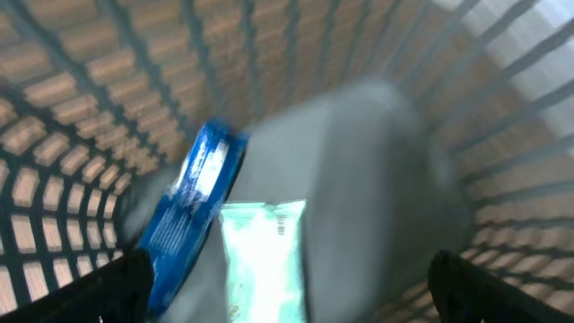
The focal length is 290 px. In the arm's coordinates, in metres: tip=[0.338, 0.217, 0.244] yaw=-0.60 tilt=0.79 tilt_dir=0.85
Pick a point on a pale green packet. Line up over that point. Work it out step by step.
Pale green packet: pixel (260, 224)
Where the gripper would land: (264, 262)
Gap right in the image ~ -0.005 m
Gap up in the image ~ 0.035 m
Image right, in the arm's axes = (cos(yaw), sin(yaw)) = (cos(-0.60), sin(-0.60)) = (0.825, -0.565)
Image up, in the arm's axes = (-sin(yaw), cos(yaw)) = (0.565, 0.825)
Move = gap right * image right + gap up * image up = -0.005 * (0.825, -0.565) + 0.035 * (0.565, 0.825) = (0.016, 0.032) m
Goal = tip + move = (0.338, 0.217) + (0.016, 0.032) = (0.354, 0.249) m
Distance to move = sqrt(0.016**2 + 0.032**2) = 0.036 m
Already lined up (within 0.02 m)? 0.036 >= 0.02, so no
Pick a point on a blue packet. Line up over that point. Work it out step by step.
Blue packet: pixel (188, 207)
Where the gripper would land: (264, 262)
Gap right in the image ~ -0.077 m
Gap up in the image ~ 0.051 m
Image right, in the arm's axes = (cos(yaw), sin(yaw)) = (cos(-0.60), sin(-0.60)) = (0.825, -0.565)
Image up, in the arm's axes = (-sin(yaw), cos(yaw)) = (0.565, 0.825)
Move = gap right * image right + gap up * image up = -0.077 * (0.825, -0.565) + 0.051 * (0.565, 0.825) = (-0.035, 0.086) m
Goal = tip + move = (0.338, 0.217) + (-0.035, 0.086) = (0.303, 0.303) m
Distance to move = sqrt((-0.035)**2 + 0.086**2) = 0.093 m
Already lined up (within 0.02 m)? 0.093 >= 0.02, so no
